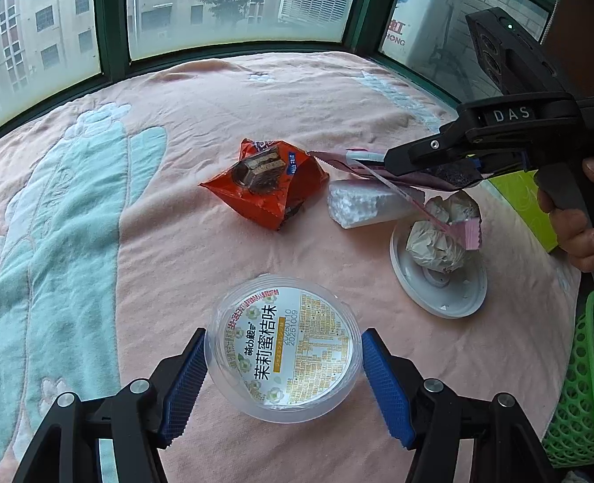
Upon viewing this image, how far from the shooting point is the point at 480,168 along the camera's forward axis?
0.147 m

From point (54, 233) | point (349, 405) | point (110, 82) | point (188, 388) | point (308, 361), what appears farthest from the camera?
point (110, 82)

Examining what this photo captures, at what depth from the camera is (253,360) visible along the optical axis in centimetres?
10.6

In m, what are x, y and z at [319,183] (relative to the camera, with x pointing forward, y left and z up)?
(0.228, -0.019, 0.049)

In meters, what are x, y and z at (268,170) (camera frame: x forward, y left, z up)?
(0.197, 0.021, 0.053)

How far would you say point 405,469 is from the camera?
0.369 ft

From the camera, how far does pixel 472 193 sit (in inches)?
11.54

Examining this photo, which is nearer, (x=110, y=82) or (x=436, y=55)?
(x=110, y=82)

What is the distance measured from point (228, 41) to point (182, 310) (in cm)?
57.6

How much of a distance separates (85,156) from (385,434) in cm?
37.0

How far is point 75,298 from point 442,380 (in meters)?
0.262

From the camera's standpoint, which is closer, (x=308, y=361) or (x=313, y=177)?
(x=308, y=361)

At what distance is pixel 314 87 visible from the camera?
385 mm

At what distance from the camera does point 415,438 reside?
54 millimetres

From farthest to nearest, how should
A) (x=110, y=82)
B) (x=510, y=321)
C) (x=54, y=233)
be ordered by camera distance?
(x=110, y=82), (x=510, y=321), (x=54, y=233)

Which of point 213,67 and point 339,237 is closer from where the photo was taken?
point 339,237

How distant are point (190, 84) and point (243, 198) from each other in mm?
289

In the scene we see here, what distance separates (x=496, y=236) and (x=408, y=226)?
15.3 cm

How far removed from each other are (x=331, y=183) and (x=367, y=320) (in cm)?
10.3

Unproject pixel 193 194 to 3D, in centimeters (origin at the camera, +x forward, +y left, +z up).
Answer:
(20.7, 8.3, 3.9)

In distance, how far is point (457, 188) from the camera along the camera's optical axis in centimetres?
16.4

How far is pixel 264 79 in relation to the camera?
1.242 ft

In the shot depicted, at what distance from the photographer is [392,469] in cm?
11.3
